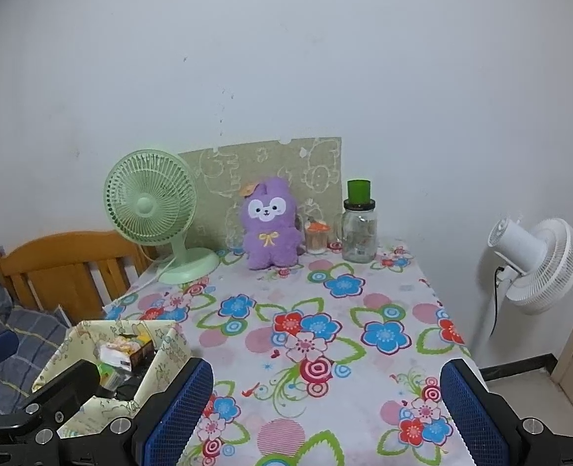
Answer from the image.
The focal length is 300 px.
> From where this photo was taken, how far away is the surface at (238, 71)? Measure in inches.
27.2
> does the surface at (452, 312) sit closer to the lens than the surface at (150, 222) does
No.
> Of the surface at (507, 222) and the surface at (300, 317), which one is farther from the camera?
surface at (507, 222)
